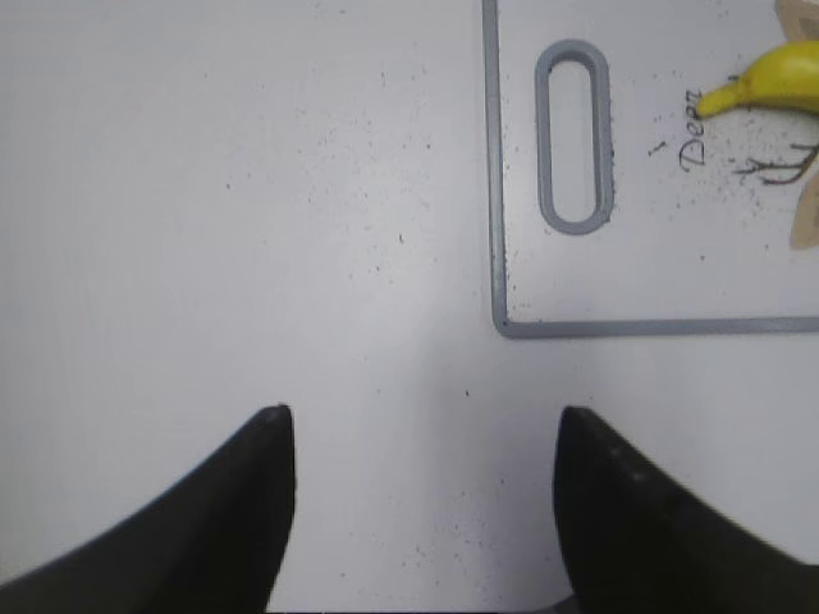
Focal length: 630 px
The scene depth at the banana is 32.3 cm.
Measured left/right from the fingertips, the banana sits 18.5 cm right.
